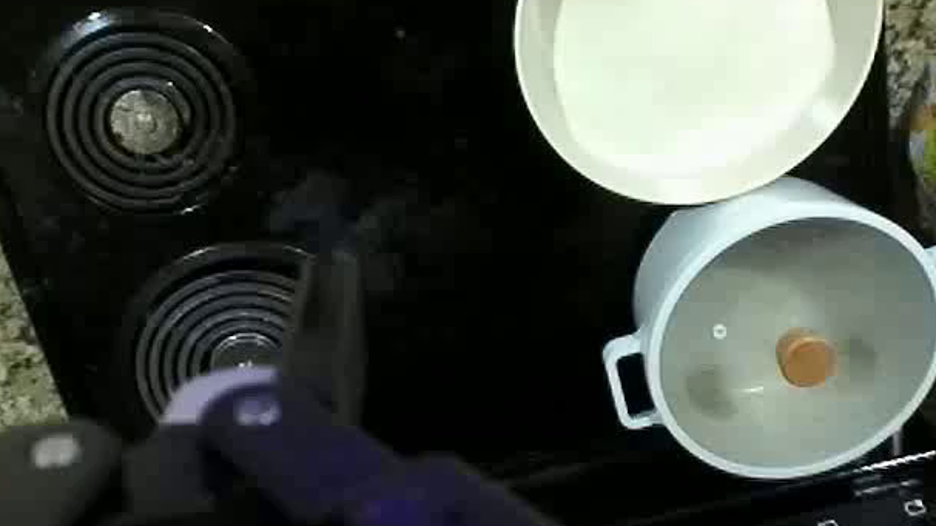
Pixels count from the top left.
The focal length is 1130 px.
**Is the lidded pot at (781, 330) narrower than a width of 100 millimetres?
a. No
b. Yes**
a

**Does the lidded pot at (781, 330) appear to the left or to the right of the stove at (393, 101) in the frame?
a. left
b. right**
b

**Right or left? Which way must the pan at (696, 23) be moved for it to appear horizontally centred in the photo?
a. right
b. left**
b

**On screen, is the pan at (696, 23) positioned down or up compared with the lidded pot at (781, 330)?
a. down
b. up**
b

**Which way does the lidded pot at (781, 330) have to go in the picture to reach the stove at (393, 101)? Up or down?
a. down
b. up**
b

